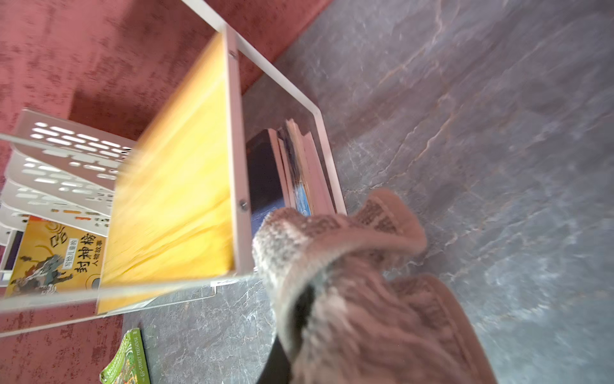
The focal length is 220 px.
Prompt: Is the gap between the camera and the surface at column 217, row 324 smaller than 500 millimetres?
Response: yes

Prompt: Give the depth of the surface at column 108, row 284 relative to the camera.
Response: 256 millimetres

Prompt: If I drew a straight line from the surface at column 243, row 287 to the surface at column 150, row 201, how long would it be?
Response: 197 millimetres

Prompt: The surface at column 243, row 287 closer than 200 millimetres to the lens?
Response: no

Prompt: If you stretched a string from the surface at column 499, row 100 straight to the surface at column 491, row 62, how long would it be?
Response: 38 millimetres

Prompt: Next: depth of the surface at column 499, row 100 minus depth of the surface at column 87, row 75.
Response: -201 millimetres

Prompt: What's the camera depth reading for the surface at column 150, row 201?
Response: 224 millimetres

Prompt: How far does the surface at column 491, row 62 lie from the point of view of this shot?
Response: 201 millimetres

